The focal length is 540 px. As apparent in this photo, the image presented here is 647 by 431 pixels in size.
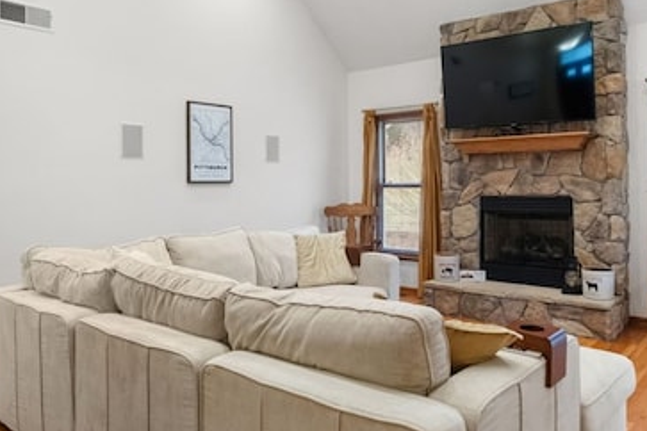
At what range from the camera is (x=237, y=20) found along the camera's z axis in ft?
17.0

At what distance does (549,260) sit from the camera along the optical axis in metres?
4.84

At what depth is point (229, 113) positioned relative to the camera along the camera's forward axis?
5.11m

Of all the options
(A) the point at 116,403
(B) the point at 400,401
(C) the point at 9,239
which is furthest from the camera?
(C) the point at 9,239

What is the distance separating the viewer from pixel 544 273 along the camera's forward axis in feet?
15.8

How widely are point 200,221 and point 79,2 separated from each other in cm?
199

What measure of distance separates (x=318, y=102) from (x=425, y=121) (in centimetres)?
123

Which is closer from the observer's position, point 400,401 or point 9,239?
point 400,401

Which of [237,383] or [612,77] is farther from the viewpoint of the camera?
[612,77]

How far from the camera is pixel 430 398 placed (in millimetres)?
1364

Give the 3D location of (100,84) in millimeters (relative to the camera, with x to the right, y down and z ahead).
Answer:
(-1700, -1014, 4231)

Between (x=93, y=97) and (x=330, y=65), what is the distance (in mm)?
2851

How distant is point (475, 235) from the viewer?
5.19 meters

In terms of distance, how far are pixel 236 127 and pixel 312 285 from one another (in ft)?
6.13

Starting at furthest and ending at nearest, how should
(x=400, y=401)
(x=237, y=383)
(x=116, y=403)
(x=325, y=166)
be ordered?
1. (x=325, y=166)
2. (x=116, y=403)
3. (x=237, y=383)
4. (x=400, y=401)

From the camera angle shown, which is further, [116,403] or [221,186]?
[221,186]

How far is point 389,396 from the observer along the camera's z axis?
137 cm

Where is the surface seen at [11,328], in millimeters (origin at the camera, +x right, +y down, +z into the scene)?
(-1444, 519, 2653)

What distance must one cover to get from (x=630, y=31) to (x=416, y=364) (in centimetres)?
431

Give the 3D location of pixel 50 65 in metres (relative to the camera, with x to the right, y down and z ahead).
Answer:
(-1.94, -1.09, 3.96)

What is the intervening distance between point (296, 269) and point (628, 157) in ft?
9.65

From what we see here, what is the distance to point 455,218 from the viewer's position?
5312 mm

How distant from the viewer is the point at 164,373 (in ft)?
5.95
